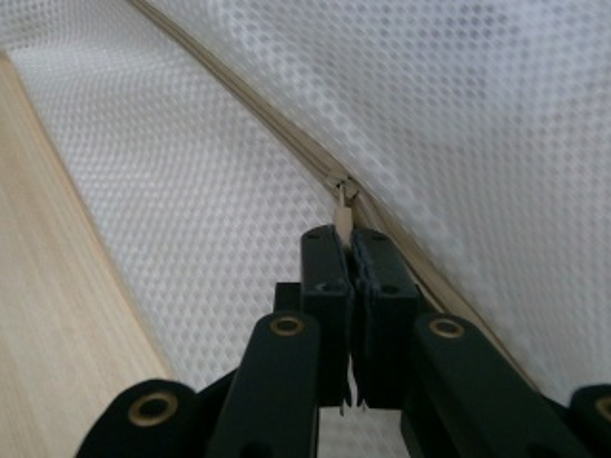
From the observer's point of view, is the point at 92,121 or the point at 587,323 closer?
the point at 587,323

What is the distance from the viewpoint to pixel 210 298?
130 millimetres

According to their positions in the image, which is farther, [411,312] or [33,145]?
[33,145]

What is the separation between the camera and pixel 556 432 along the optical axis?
4.9cm

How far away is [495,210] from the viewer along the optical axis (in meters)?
0.105

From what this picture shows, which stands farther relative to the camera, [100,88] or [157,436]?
[100,88]

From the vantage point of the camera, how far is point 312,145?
0.111 m

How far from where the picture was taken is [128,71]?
17.7 centimetres

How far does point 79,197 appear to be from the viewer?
160 mm

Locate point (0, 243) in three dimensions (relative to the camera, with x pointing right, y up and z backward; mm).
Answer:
(-114, -5, -153)

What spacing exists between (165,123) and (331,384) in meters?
0.130

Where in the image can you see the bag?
[516,144]

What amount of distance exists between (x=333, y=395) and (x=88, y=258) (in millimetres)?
113

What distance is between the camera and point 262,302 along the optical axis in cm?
12.1

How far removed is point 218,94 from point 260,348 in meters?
0.116

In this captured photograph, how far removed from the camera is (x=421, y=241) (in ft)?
0.325

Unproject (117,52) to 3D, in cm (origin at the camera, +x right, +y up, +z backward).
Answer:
(-8.4, 7.9, -18.3)

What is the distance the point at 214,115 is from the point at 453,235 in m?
0.097
